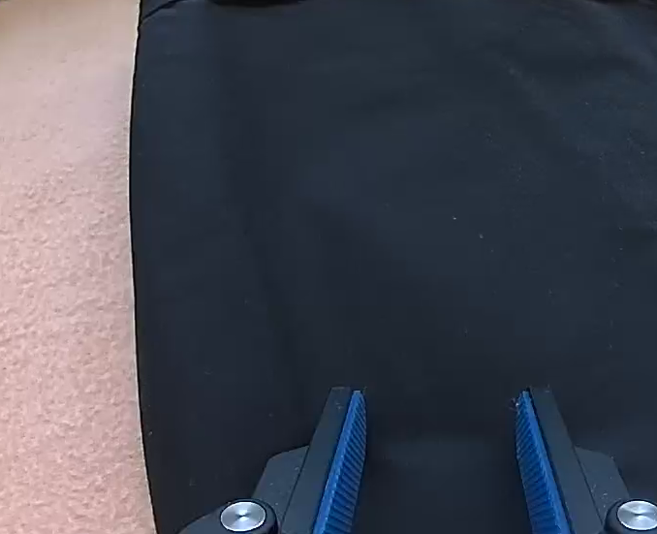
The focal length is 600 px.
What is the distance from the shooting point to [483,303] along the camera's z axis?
141mm

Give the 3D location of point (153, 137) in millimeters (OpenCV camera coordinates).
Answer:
(-53, -38, 172)

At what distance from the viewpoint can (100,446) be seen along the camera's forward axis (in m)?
0.142

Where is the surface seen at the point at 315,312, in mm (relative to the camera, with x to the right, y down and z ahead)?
(-3, 11, 148)

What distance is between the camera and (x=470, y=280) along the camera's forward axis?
0.146 metres

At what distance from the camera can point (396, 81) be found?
0.616 feet

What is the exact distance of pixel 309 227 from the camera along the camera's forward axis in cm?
16.1

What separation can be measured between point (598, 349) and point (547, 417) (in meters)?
0.039

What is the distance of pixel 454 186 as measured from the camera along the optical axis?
163 millimetres

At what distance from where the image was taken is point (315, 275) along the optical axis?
0.503 ft

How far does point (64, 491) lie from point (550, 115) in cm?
17.8

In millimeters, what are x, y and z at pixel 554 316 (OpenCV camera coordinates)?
(55, 12, 138)

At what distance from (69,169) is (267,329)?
0.107 metres

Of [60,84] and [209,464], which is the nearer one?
[209,464]

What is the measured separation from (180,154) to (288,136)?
0.033 m

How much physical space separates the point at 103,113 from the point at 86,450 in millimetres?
128

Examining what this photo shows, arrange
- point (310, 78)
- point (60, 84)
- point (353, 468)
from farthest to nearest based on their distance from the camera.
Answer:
point (60, 84) → point (310, 78) → point (353, 468)

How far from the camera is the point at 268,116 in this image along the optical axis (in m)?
0.181

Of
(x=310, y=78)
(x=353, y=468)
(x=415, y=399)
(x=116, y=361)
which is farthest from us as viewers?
(x=310, y=78)

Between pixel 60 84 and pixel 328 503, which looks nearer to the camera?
pixel 328 503

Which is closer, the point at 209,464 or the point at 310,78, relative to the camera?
the point at 209,464

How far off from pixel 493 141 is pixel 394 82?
0.129 feet

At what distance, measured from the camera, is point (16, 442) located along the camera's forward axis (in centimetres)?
14.3
